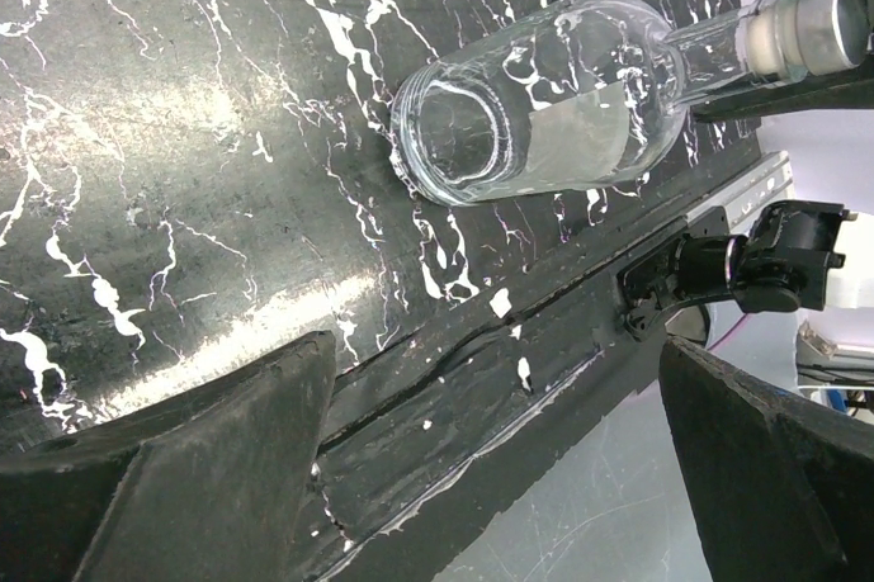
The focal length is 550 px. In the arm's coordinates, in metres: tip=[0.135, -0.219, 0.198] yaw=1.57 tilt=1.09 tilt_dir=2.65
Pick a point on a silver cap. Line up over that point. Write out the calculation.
Silver cap: at (832, 8)
Where the gripper would land: (260, 320)
Error right in the picture ~ 0.097 m
Error up in the picture ~ 0.108 m
Picture right, in the arm's axes = (cos(yaw), sin(yaw)) = (cos(1.57), sin(1.57)) = (0.001, 1.000)
Picture up, in the arm's axes = (-sin(yaw), cos(yaw)) = (-1.000, 0.001)
Move = error right * picture right + error up * picture up = 0.097 * (0.001, 1.000) + 0.108 * (-1.000, 0.001) = (-0.108, 0.097) m
Goal = tip + move = (0.135, -0.219) + (-0.108, 0.097) = (0.027, -0.122) m
Distance to move = sqrt((-0.108)**2 + 0.097**2) = 0.145 m
Lined up before the move (within 0.02 m)? 0.145 >= 0.02, so no
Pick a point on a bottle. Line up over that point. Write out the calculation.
Bottle: at (546, 112)
Where the gripper would land: (260, 320)
Error right in the picture ~ 0.083 m
Error up in the picture ~ 0.098 m
Picture right, in the arm's axes = (cos(yaw), sin(yaw)) = (cos(1.57), sin(1.57)) = (0.001, 1.000)
Picture up, in the arm's axes = (-sin(yaw), cos(yaw)) = (-1.000, 0.001)
Move = error right * picture right + error up * picture up = 0.083 * (0.001, 1.000) + 0.098 * (-1.000, 0.001) = (-0.098, 0.083) m
Goal = tip + move = (0.135, -0.219) + (-0.098, 0.083) = (0.037, -0.136) m
Distance to move = sqrt((-0.098)**2 + 0.083**2) = 0.128 m
Lined up before the move (within 0.02 m)? 0.128 >= 0.02, so no
